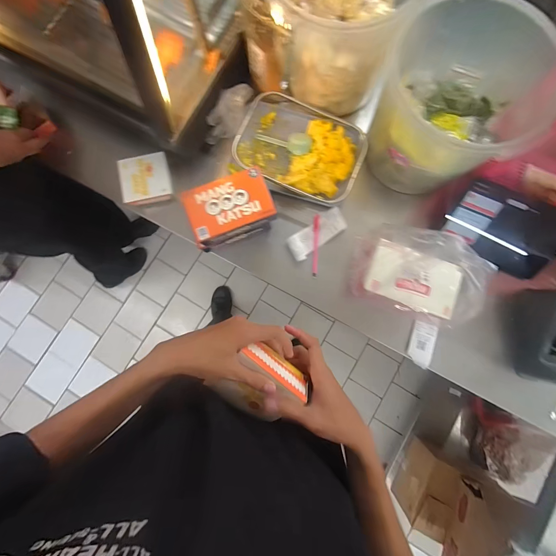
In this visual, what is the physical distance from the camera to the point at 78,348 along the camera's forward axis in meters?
1.49

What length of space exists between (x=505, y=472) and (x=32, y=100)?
195.1cm

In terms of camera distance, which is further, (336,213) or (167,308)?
(167,308)

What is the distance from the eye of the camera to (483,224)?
606 millimetres

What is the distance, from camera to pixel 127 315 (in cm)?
142.1

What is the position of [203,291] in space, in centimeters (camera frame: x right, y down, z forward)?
(-38.0, 6.1, 144.3)

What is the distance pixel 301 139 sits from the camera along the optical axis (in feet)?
2.10

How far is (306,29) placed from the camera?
0.47 m

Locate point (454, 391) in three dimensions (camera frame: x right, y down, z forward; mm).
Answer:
(759, 485, 1191)

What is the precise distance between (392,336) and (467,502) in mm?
749

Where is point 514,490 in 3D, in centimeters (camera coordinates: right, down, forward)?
(94.5, 84.4, 112.2)

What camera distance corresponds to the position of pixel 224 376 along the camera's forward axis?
1.128 feet

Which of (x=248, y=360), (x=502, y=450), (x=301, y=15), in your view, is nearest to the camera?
(x=248, y=360)

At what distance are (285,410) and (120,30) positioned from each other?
1.899ft

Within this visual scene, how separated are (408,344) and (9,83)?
3.619 feet

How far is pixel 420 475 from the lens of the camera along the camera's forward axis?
1040 mm

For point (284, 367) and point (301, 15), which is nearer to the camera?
point (284, 367)

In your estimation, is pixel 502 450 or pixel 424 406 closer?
pixel 502 450

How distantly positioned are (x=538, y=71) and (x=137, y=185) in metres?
0.82

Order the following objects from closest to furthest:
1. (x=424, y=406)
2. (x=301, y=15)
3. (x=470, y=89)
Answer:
1. (x=301, y=15)
2. (x=470, y=89)
3. (x=424, y=406)

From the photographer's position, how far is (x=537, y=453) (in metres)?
1.03

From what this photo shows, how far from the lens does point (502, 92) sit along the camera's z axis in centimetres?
51.3

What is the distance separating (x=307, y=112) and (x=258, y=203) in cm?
30.1
